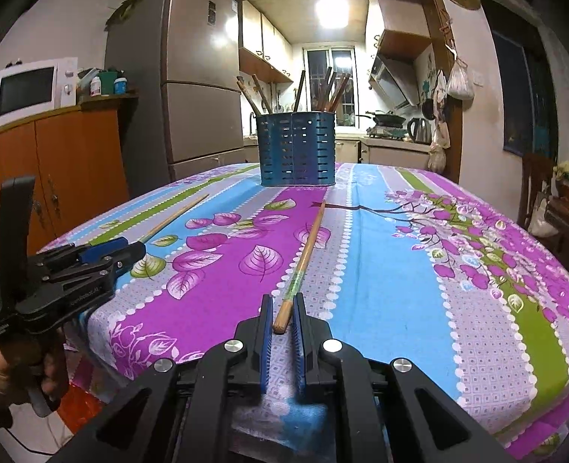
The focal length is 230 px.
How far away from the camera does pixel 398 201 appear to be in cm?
31.5

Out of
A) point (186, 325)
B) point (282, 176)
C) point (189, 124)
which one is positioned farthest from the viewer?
point (189, 124)

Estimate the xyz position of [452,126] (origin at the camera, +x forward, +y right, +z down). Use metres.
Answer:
(1.015, 1.007, -0.643)

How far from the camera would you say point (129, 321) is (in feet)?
0.38

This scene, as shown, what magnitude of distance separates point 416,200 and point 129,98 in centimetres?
111.5

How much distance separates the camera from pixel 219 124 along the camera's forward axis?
1035 mm

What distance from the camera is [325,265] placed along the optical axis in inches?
6.85

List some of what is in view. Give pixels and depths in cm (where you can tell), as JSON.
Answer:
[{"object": "chair", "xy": [537, 188]}, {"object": "fridge", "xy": [203, 98], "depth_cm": 89.3}, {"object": "orange cabinet", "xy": [57, 165]}, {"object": "blue slotted utensil holder", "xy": [295, 150], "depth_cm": 40.4}, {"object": "microwave", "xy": [27, 90]}]

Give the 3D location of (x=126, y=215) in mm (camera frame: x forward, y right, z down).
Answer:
(349, -286, -31)

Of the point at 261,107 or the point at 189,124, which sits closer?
the point at 189,124

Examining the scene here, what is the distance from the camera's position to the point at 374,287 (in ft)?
0.47

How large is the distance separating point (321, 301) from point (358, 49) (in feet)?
12.45

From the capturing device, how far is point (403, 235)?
0.21m

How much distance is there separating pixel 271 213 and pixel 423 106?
1423 millimetres

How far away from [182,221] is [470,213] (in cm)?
41.7

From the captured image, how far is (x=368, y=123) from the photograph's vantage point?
2.97m

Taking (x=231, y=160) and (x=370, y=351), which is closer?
(x=370, y=351)

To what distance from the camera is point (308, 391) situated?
61 mm
